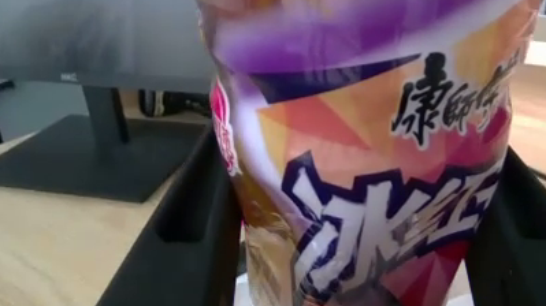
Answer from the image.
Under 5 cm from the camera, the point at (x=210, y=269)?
no
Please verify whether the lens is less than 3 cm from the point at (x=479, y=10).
no
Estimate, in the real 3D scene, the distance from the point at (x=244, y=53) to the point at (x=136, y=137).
Measured point to point, the point at (x=244, y=53) and the point at (x=136, y=137) are 55 cm apart.
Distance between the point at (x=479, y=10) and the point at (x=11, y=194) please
From the point at (x=479, y=10) to the point at (x=11, y=194) it is 55 cm.
